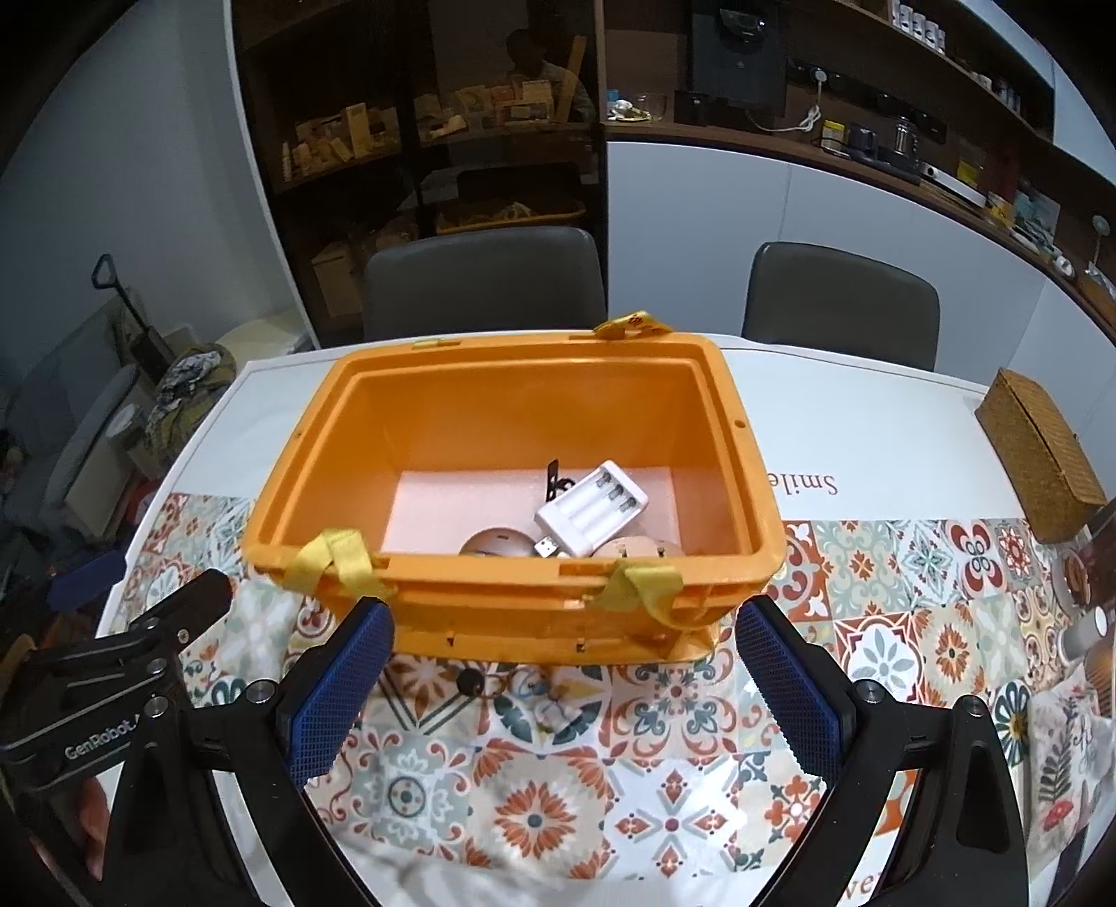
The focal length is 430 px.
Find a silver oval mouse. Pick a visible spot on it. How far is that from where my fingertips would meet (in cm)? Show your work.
Where the fingertips would meet: pixel (567, 599), depth ≈ 12.9 cm
Silver oval mouse: pixel (489, 543), depth ≈ 31.6 cm
Forward = object depth - fingertip depth = 31.6 - 12.9 = 18.7 cm
Right of the fingertips ≈ -5.7 cm
Down from the fingertips ≈ 1.0 cm
Distance = sqrt(forward^2 + right^2 + down^2) = sqrt(18.7^2 + (-5.7)^2 + 1.0^2) = 19.6 cm
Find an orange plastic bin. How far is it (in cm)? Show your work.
Location: (489, 407)
Opposite edges: (509, 335), (515, 661)
Apparent size = sqrt((515 - 509)^2 + (661 - 335)^2) = 326 px
True size ≈ 23.4 cm
Distance from the camera = focal length * true size / apparent size = 430 * 23.4 / 326 = 30.9 cm
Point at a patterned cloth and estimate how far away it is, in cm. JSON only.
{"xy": [621, 769], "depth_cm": 24.3}
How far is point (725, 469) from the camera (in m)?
0.233
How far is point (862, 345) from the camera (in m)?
0.529
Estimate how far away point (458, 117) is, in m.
0.743
